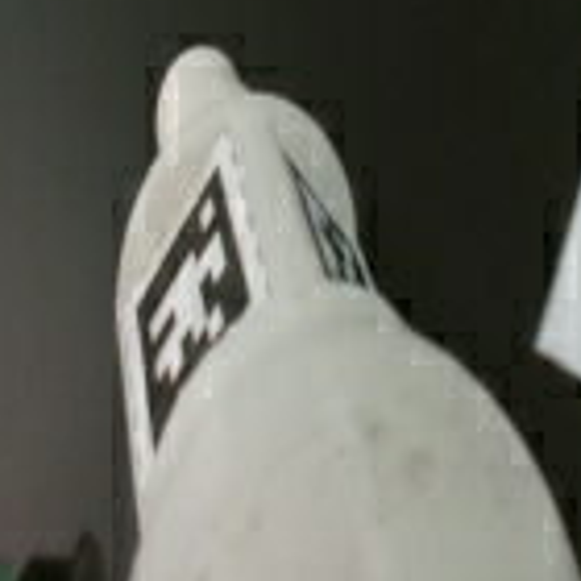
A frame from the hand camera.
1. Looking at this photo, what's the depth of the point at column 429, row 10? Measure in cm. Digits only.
15.9
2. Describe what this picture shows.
A blurry close-up of a pale, rounded object with square coded markers on its sides, set against a dark background, with part of a white item at the right edge.
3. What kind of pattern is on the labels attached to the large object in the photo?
Black-and-white blocky marker pattern
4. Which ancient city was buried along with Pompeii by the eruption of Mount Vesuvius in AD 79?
Herculaneum was also buried by the eruption.
